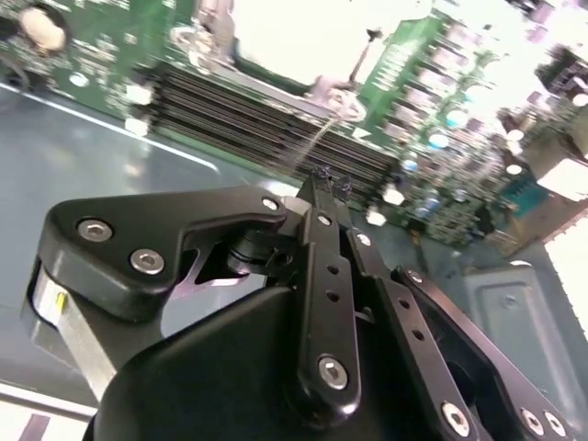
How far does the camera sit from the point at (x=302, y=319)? The depth is 72 millimeters.
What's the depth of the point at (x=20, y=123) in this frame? Its depth is about 191 millimeters.
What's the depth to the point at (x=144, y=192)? Somewhere near 192 millimeters.
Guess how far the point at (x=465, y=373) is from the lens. Depth: 94 millimeters.
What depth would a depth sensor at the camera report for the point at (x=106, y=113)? I'd say 216 millimeters.
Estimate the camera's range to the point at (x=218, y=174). The camera is 220 millimeters from the point at (x=218, y=174).
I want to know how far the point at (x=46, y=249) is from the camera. Roughly 68 millimeters from the viewpoint.
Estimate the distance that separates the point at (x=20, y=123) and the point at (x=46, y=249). ~167 millimeters
